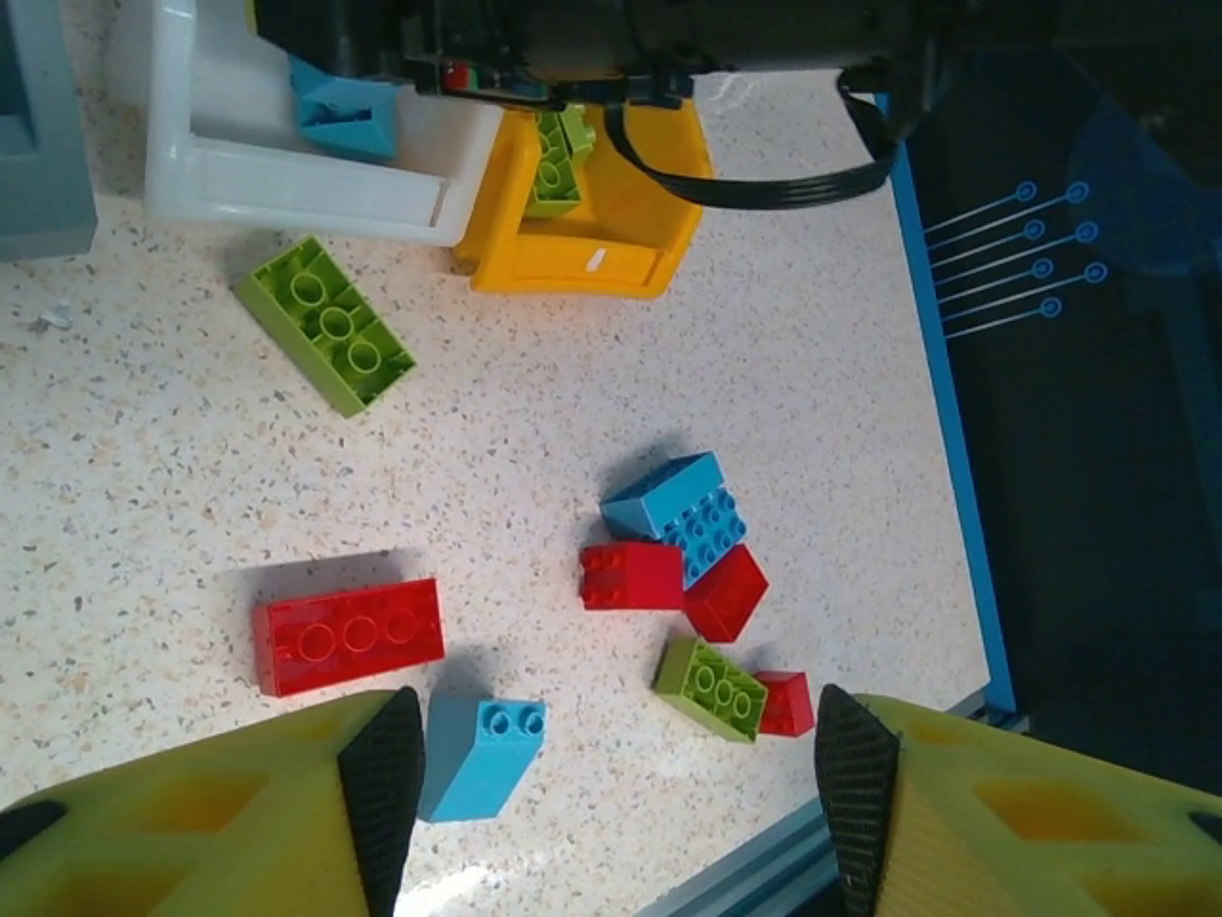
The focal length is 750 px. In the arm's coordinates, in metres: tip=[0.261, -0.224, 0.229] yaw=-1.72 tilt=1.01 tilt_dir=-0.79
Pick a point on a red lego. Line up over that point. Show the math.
Red lego: pixel (337, 639)
Going straight down, the gripper lands at: (180, 684)
Error right in the image ≈ 0.044 m
Error up in the image ≈ 0.017 m
Image right, in the arm's axes = (cos(yaw), sin(yaw)) = (cos(-1.72), sin(-1.72)) = (-0.149, -0.989)
Image up, in the arm's axes = (-sin(yaw), cos(yaw)) = (0.989, -0.149)
Move = error right × image right + error up × image up = 0.044 × (-0.149, -0.989) + 0.017 × (0.989, -0.149) = (0.010, -0.046) m
New position = tip + move = (0.261, -0.224) + (0.010, -0.046) = (0.271, -0.270) m
Distance to move = √(0.010² + (-0.046)²) = 0.047 m
Lined up before the move (within 0.02 m)? 0.047 ≥ 0.02, so no
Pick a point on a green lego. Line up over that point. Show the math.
Green lego: pixel (302, 300)
Going straight down, the gripper lands at: (180, 684)
Error right in the image ≈ 0.019 m
Error up in the image ≈ 0.143 m
Image right, in the arm's axes = (cos(yaw), sin(yaw)) = (cos(-1.72), sin(-1.72)) = (-0.149, -0.989)
Image up, in the arm's axes = (-sin(yaw), cos(yaw)) = (0.989, -0.149)
Move = error right × image right + error up × image up = 0.019 × (-0.149, -0.989) + 0.143 × (0.989, -0.149) = (0.139, -0.040) m
New position = tip + move = (0.261, -0.224) + (0.139, -0.040) = (0.400, -0.264) m
Distance to move = √(0.139² + (-0.040)²) = 0.145 m
Lined up before the move (within 0.02 m)? 0.145 ≥ 0.02, so no
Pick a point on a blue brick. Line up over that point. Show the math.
Blue brick: pixel (482, 744)
Going straight down, the gripper lands at: (180, 684)
Error right in the image ≈ 0.096 m
Error up in the image ≈ -0.021 m
Image right, in the arm's axes = (cos(yaw), sin(yaw)) = (cos(-1.72), sin(-1.72)) = (-0.149, -0.989)
Image up, in the arm's axes = (-sin(yaw), cos(yaw)) = (0.989, -0.149)
Move = error right × image right + error up × image up = 0.096 × (-0.149, -0.989) + (-0.021) × (0.989, -0.149) = (-0.035, -0.092) m
New position = tip + move = (0.261, -0.224) + (-0.035, -0.092) = (0.226, -0.316) m
Distance to move = √((-0.035)² + (-0.092)²) = 0.098 m
Lined up before the move (within 0.02 m)? 0.098 ≥ 0.02, so no
